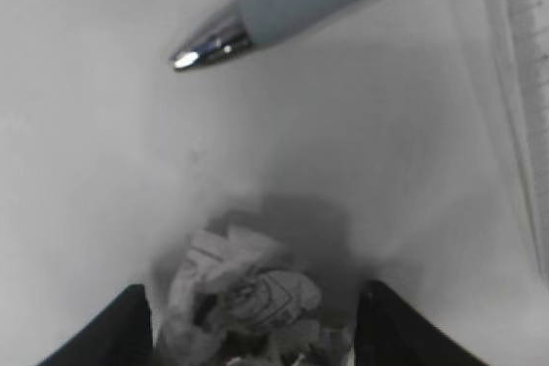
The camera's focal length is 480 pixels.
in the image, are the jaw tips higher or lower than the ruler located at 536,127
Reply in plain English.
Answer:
The jaw tips are lower in the image.
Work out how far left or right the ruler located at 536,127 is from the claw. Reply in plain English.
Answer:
Laterally, the ruler located at 536,127 lies away from the gripper tips by 5.7 centimetres to the right.
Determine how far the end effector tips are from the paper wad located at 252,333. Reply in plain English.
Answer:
The paper wad located at 252,333 lies roughly 1.8 centimetres from the fingertips.
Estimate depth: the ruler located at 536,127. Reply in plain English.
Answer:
The estimated depth of the ruler located at 536,127 from the camera is 9.6 centimetres.
